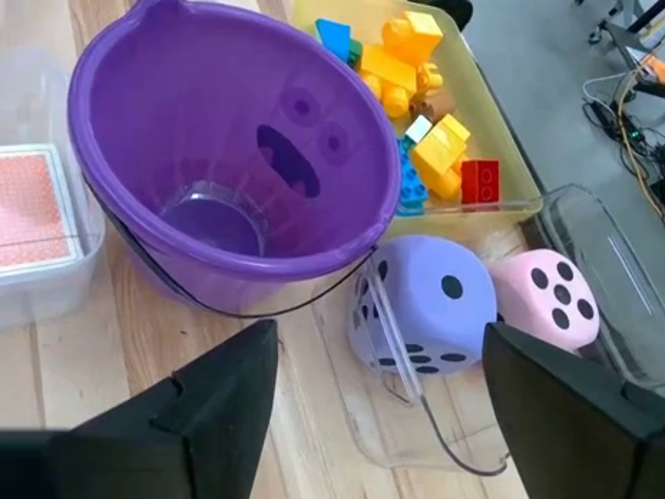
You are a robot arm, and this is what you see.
**Question:** Please tell me the depth of the purple die @ (434, 277) as seen from the camera.
**Answer:** Somewhere near 30.8 centimetres.

**Question:** Please tell me the depth of the purple cup @ (234, 138) as seen from the camera.
**Answer:** Somewhere near 33.1 centimetres.

**Question:** For the purple cup @ (234, 138), what's the left/right correction for the gripper?
**Answer:** Looks like 8.5 centimetres left.

**Question:** How far left or right should I steer the arm to line up with the purple die @ (434, 277)?
**Answer:** I'd say 5.3 centimetres right.

**Question:** Operator here: in the gripper camera, should I jog up or down to aim at the purple cup @ (234, 138)?
**Answer:** Up, in the image.

